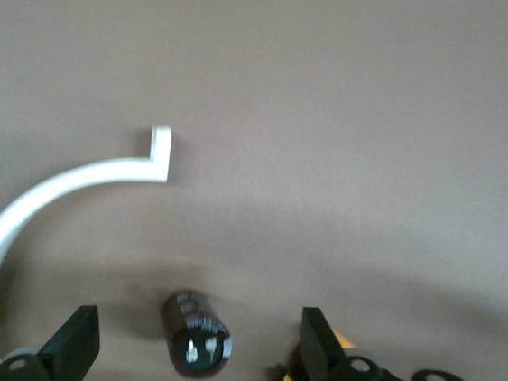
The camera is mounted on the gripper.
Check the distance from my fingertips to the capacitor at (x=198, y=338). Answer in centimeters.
1.2 cm
